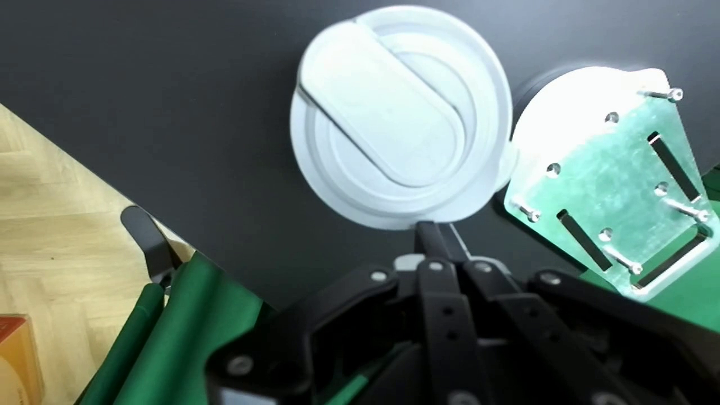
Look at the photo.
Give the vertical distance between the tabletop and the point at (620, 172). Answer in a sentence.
Its height is 0.8 in.
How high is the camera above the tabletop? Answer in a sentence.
It's 15.4 in up.
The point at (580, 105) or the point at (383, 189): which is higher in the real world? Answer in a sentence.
The point at (383, 189) is higher.
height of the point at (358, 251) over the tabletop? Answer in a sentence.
Its height is 0.0 in.
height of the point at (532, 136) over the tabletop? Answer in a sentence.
Its height is 0.7 in.
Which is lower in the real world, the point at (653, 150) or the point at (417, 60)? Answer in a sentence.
It's the point at (653, 150).
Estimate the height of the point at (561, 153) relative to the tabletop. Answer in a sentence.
It's 0.7 in up.
